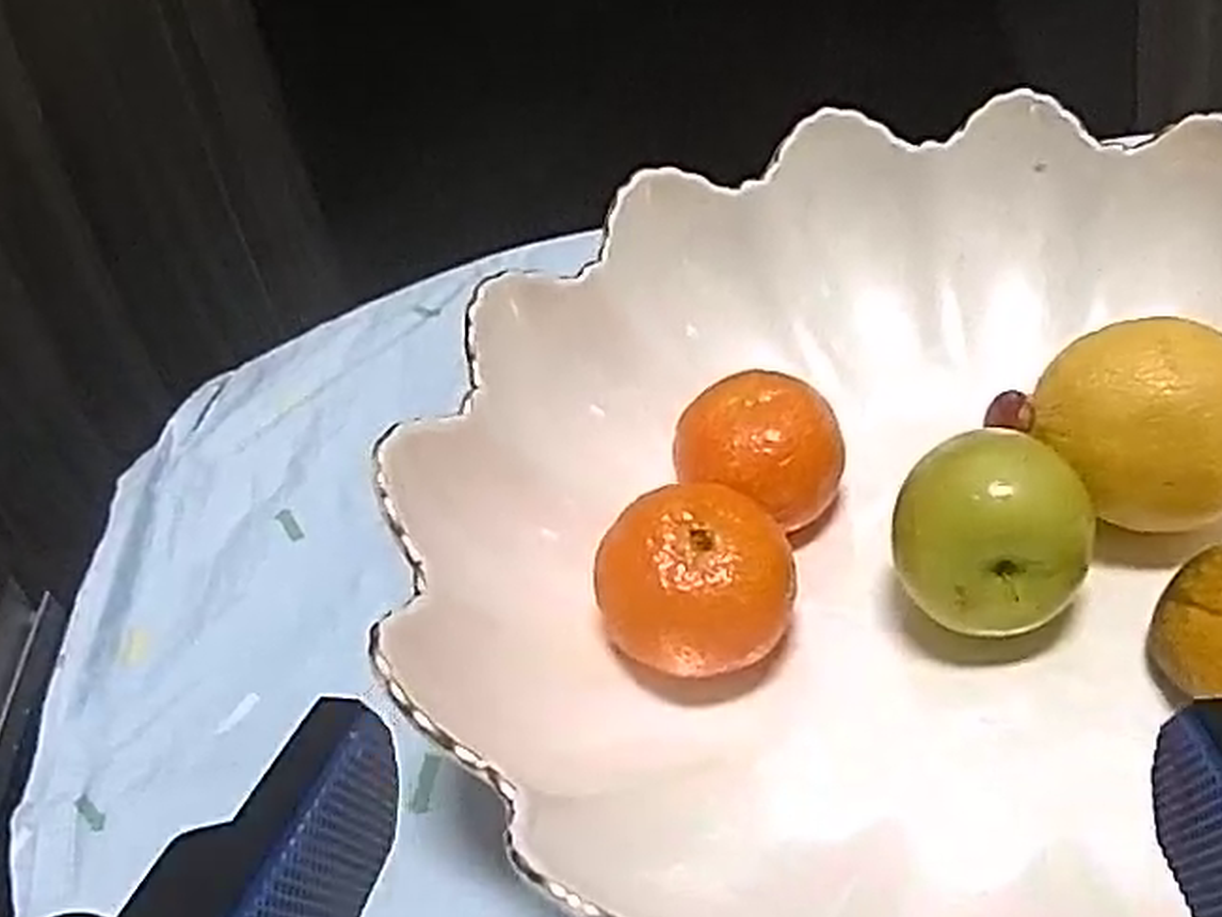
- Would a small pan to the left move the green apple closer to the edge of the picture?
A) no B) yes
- B
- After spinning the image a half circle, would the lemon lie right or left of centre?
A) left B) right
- A
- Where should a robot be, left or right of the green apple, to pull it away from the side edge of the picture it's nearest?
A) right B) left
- B
